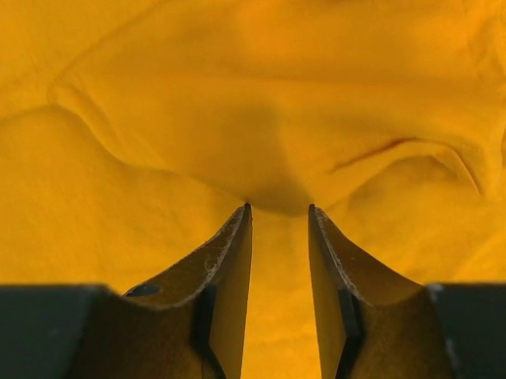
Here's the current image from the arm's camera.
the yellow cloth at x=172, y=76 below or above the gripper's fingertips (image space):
above
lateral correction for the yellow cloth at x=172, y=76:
left
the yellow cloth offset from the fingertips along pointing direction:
4.5 centimetres
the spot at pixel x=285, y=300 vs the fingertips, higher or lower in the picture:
lower
